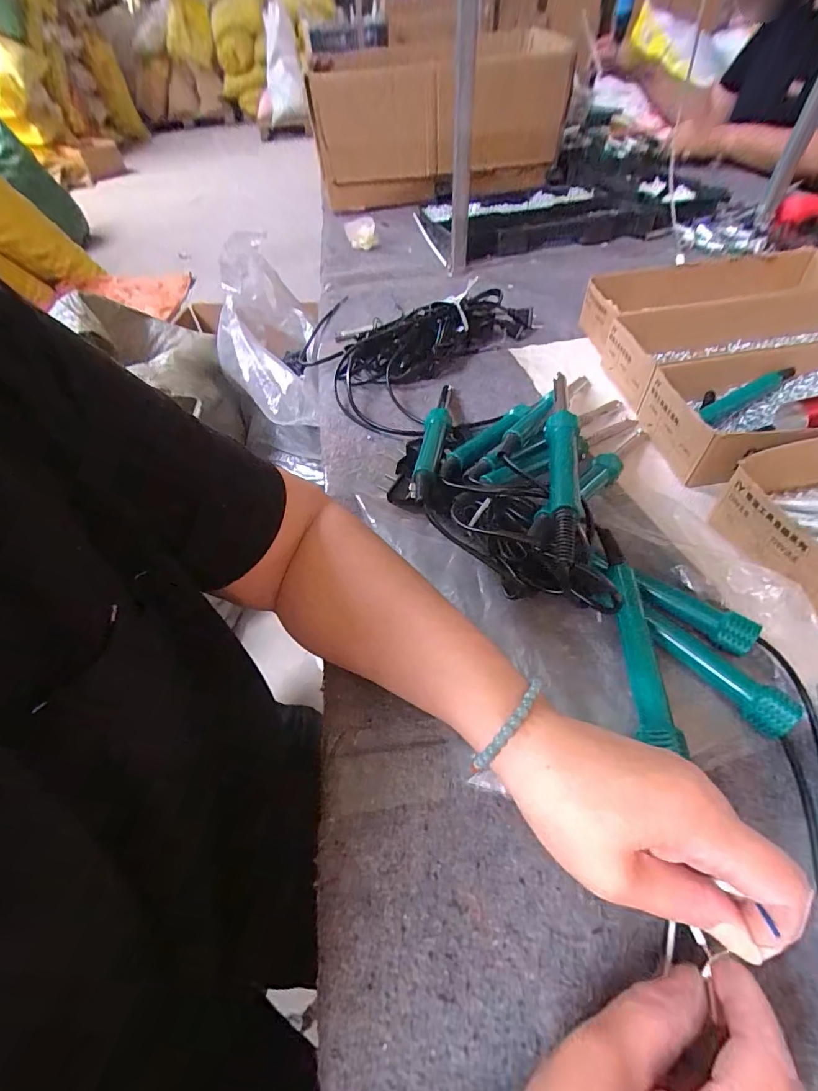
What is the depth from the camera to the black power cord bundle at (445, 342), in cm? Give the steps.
Edges: (340, 380), (523, 308)
Real span parallel to the image plane ≈ 23.1 cm
Apparent span = √((523 - 340)² + (380 - 308)²) = 197 px
Focal length ≈ 450 px
Distance from the camera = focal length × real span / apparent span = 450 × 23.1 / 197 = 52.8 cm
